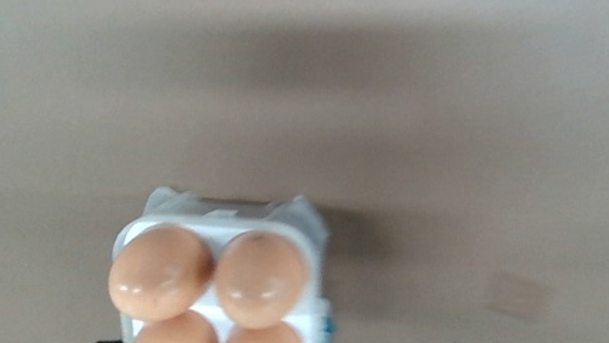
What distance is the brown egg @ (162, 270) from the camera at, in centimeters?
Approx. 24.5 cm.
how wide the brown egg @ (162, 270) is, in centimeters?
Approx. 4.5 cm.
